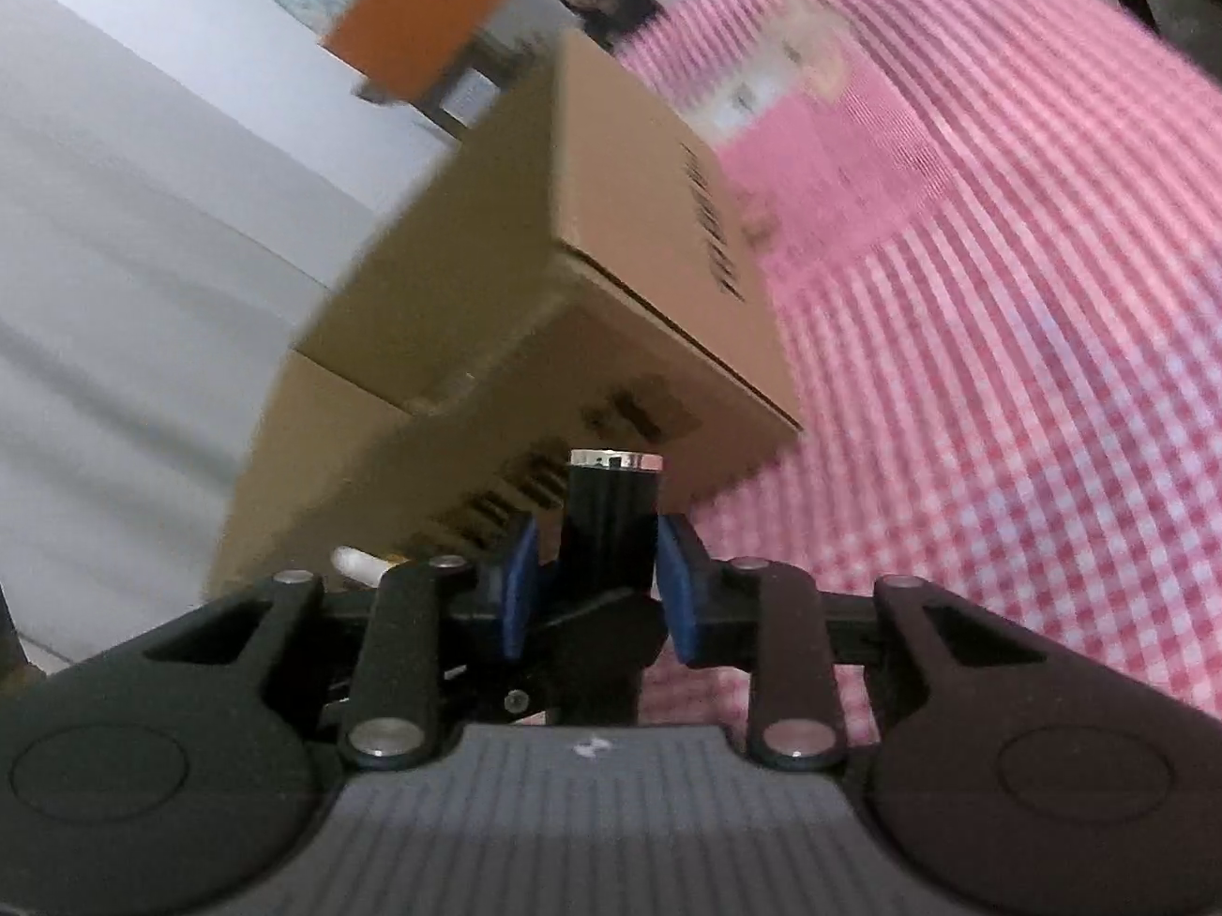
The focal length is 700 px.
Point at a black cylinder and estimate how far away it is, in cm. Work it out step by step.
Location: (607, 549)
Opposite edges: (604, 590), (614, 451)
Size in the image = sqrt((614 - 604)^2 + (590 - 451)^2) = 139 px
Actual size ≈ 2.7 cm
Distance from the camera = focal length * actual size / size in the image = 700 * 2.7 / 139 = 13.6 cm
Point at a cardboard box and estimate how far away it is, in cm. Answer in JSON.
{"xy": [570, 287], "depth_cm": 17.1}
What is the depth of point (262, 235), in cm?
153.6
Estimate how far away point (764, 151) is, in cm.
31.0
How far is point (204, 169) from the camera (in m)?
1.402
